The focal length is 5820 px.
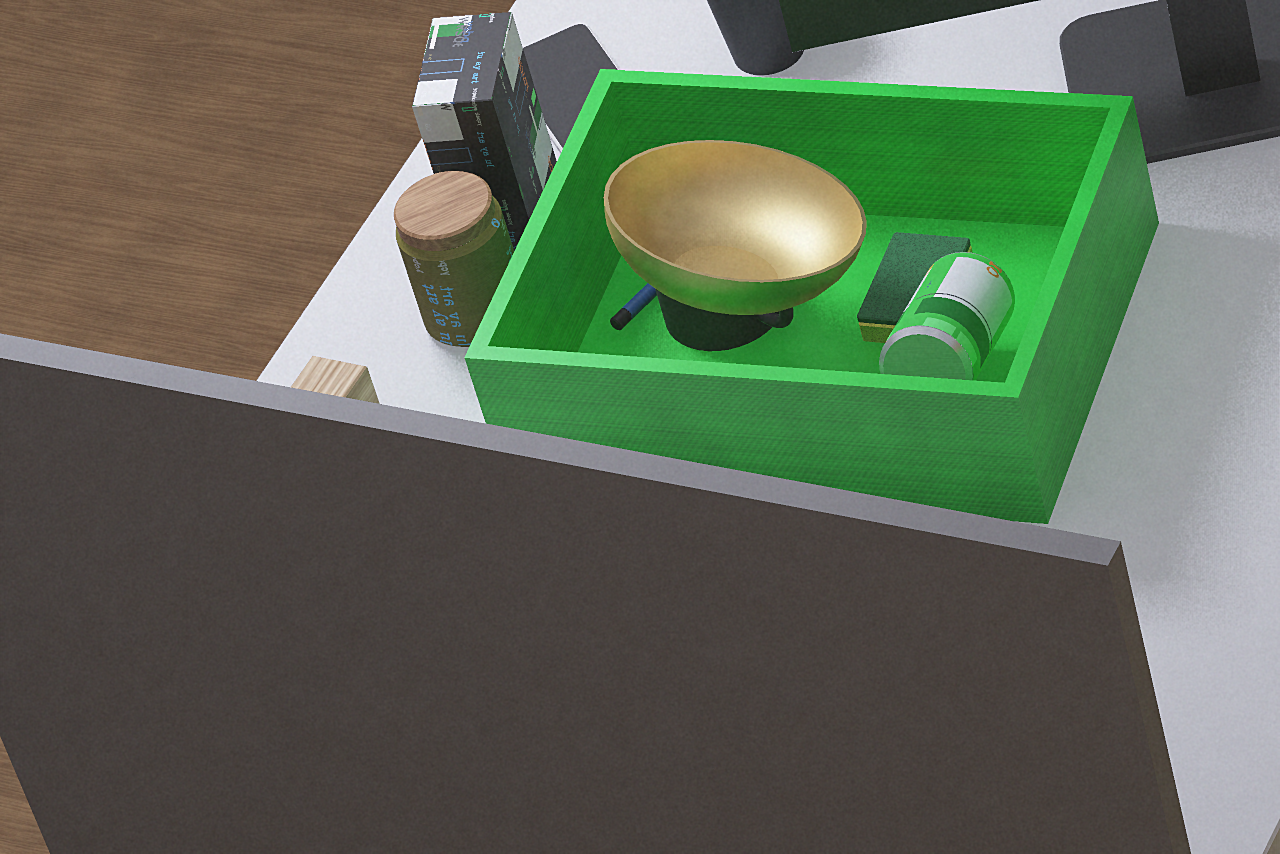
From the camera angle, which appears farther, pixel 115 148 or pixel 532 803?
pixel 115 148

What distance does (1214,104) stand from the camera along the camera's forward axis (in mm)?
4187

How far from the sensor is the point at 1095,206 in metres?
3.981

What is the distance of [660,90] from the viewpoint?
4.168 m

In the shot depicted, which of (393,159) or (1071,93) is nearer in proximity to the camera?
(1071,93)

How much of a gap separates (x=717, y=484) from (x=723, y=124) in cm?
76.0

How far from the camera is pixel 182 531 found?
3.729 meters

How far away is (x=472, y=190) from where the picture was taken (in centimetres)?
413.9

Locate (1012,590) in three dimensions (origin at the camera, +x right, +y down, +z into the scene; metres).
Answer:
(0.217, 0.095, 3.393)

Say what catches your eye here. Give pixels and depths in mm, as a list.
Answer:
- jar (452, 251): 4121 mm
- can (951, 320): 3947 mm

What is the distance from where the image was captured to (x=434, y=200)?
4140 millimetres

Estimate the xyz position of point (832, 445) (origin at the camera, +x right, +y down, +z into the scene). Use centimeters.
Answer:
(13.0, 1.3, 394.3)

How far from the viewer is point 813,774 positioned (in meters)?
3.612

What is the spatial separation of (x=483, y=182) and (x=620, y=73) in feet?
0.433

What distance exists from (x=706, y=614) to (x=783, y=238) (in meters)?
0.590

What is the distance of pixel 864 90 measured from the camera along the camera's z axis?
13.485 feet

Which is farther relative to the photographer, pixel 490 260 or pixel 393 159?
pixel 393 159

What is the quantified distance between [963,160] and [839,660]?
2.293 feet
